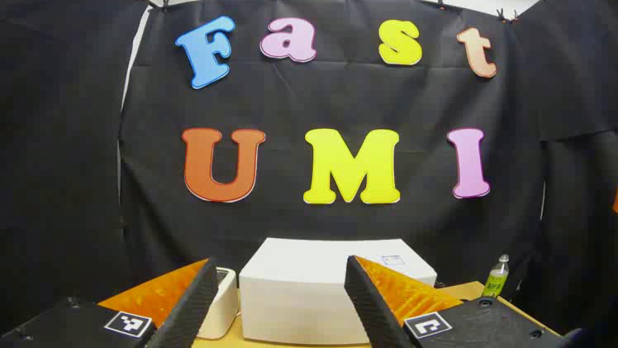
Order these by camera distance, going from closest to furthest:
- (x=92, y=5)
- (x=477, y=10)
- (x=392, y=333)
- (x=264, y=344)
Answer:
1. (x=392, y=333)
2. (x=264, y=344)
3. (x=92, y=5)
4. (x=477, y=10)

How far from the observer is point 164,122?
89.2 centimetres

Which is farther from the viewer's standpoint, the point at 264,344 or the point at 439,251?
the point at 439,251

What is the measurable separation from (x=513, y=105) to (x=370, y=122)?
697mm

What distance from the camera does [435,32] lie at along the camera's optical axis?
921 mm

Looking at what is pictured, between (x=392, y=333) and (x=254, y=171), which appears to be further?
(x=254, y=171)

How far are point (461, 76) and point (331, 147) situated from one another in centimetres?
65.0

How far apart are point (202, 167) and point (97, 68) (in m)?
0.641

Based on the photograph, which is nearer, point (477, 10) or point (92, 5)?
point (92, 5)

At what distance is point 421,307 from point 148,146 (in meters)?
1.053

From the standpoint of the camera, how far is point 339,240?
34.80 inches

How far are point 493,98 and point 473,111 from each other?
139mm

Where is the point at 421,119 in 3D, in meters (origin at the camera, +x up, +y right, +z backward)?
(0.219, 0.424, -0.903)

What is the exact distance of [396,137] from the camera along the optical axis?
0.905 metres

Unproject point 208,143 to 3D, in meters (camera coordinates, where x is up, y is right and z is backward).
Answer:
(0.121, -0.362, -0.899)

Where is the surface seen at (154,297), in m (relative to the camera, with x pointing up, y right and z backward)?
(-0.071, -0.072, -0.100)

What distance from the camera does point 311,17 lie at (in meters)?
0.919

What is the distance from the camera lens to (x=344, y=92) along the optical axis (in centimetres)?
92.0

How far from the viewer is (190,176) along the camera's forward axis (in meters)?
0.895

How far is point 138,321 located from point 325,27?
44.66 inches

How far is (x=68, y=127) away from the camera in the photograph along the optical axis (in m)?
0.628

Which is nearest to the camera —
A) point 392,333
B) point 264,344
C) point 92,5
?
point 392,333

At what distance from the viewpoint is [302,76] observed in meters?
0.917
